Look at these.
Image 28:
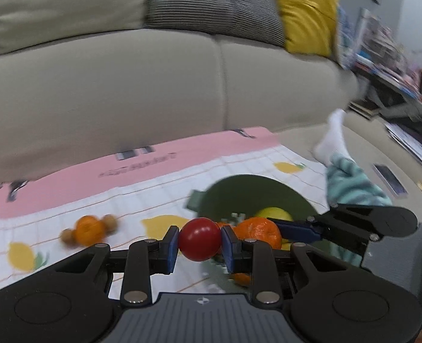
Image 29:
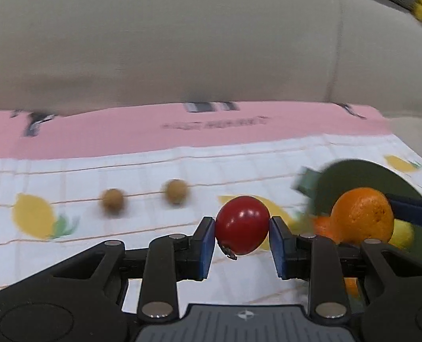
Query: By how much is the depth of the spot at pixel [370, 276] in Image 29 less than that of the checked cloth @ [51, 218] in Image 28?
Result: 9.0 inches
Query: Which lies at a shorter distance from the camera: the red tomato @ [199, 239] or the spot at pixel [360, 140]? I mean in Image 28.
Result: The red tomato @ [199, 239]
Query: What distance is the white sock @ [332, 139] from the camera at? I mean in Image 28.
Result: About 23.5 inches
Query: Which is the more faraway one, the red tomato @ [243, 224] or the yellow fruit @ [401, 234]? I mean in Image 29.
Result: The yellow fruit
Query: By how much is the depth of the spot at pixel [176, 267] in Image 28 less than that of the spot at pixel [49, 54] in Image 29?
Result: 3.8 inches
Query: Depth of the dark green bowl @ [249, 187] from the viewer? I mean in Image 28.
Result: About 14.0 inches
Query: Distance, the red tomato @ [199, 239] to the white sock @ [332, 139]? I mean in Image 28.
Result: About 23.8 inches
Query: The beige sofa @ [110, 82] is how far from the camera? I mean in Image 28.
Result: About 16.9 inches
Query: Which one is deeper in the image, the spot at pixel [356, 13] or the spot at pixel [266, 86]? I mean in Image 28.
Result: The spot at pixel [356, 13]
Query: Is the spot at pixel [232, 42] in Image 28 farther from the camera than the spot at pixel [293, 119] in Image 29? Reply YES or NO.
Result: YES
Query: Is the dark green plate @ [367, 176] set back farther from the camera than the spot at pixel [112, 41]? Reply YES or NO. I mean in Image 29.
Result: NO
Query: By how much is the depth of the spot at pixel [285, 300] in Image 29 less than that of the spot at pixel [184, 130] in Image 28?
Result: 11.8 inches
